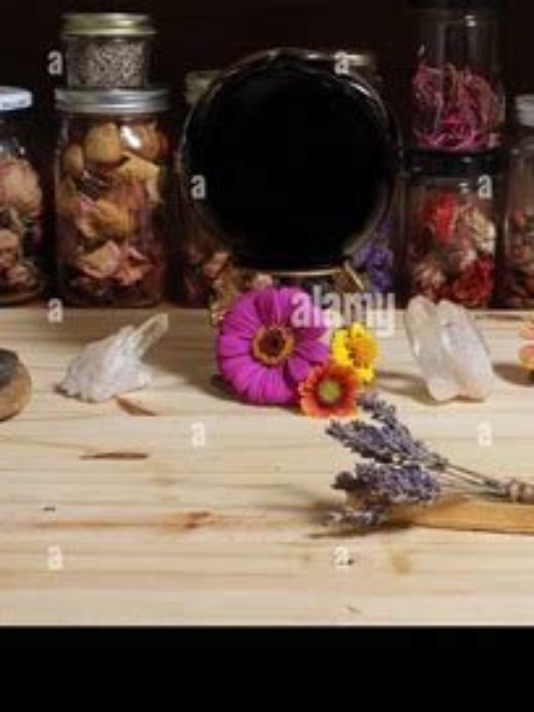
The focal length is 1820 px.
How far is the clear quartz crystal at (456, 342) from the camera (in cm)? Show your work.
Endpoints: (425, 297), (470, 401)
Actual span ≈ 8.5 cm
Span in pixels = √((470 − 425)² + (401 − 297)²) = 113 px
Distance from the camera = focal length × actual span ÷ span in pixels = 1820 × 8.5 ÷ 113 = 136.9 cm
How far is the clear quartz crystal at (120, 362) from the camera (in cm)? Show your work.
Endpoints: (59, 391), (168, 315)
Actual span ≈ 10.1 cm
Span in pixels = √((168 − 59)² + (391 − 315)²) = 133 px
Distance from the camera = focal length × actual span ÷ span in pixels = 1820 × 10.1 ÷ 133 = 138.2 cm
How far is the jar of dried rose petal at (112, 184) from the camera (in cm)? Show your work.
Endpoints: (112, 88), (112, 307)
Actual span ≈ 19.2 cm
Span in pixels = 307 − 88 = 219 px
Distance from the camera = focal length × actual span ÷ span in pixels = 1820 × 19.2 ÷ 219 = 159.6 cm
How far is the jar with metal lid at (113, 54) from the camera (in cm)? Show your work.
Endpoints: (60, 34), (155, 34)
Actual span ≈ 8.4 cm
Span in pixels = 155 − 60 = 95 px
Distance from the camera = focal length × actual span ÷ span in pixels = 1820 × 8.4 ÷ 95 = 160.9 cm
